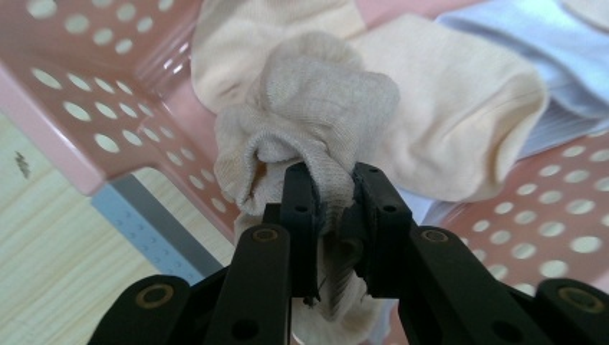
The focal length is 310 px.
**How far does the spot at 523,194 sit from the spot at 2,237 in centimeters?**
Roughly 31.1 cm

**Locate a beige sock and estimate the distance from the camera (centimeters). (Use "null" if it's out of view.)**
309,122, 10.3 cm

